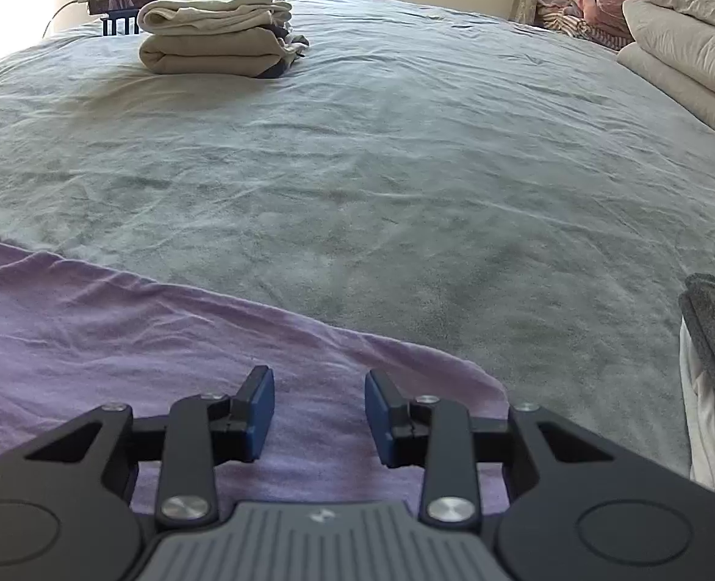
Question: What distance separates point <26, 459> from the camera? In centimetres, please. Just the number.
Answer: 5.7

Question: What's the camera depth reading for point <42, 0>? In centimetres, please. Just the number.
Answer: 120.2

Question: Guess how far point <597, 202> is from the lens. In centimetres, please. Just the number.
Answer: 34.9

